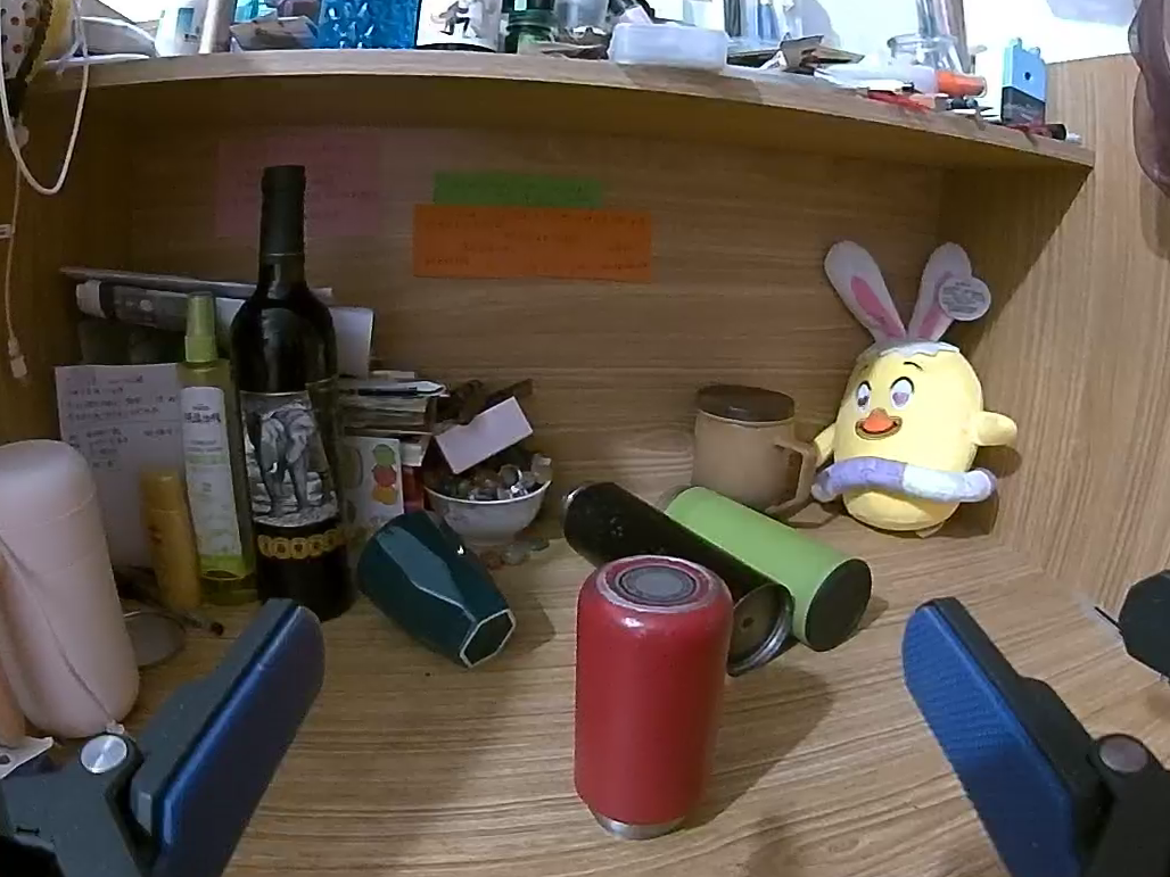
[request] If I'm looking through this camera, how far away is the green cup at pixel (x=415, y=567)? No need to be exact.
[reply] 16 inches
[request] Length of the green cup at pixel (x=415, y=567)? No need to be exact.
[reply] 4 inches
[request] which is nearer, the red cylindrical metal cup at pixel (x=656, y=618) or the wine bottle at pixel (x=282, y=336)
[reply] the red cylindrical metal cup
